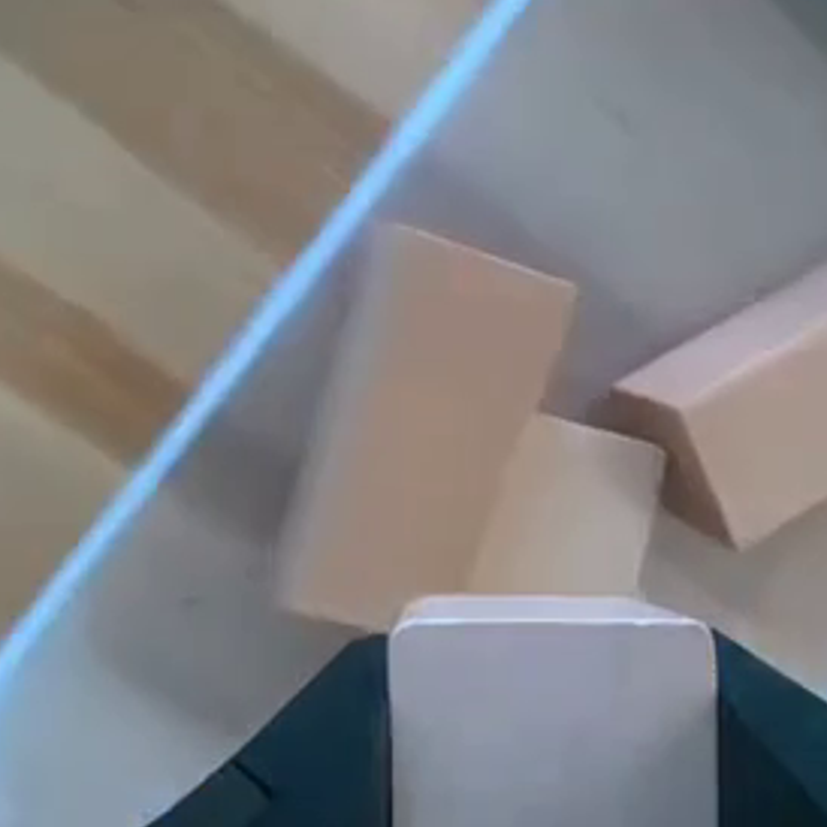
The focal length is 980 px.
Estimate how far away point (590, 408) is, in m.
0.187
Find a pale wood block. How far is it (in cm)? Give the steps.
Pixel: (460, 321)
Edge pixels: (322, 411), (504, 465)
Span in pixels = √((504 − 322)² + (465 − 411)²) = 190 px
True span ≈ 2.9 cm
Distance = focal length × true span ÷ span in pixels = 980 × 2.9 ÷ 190 = 15.0 cm
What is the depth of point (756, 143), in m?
0.179
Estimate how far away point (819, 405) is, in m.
0.161
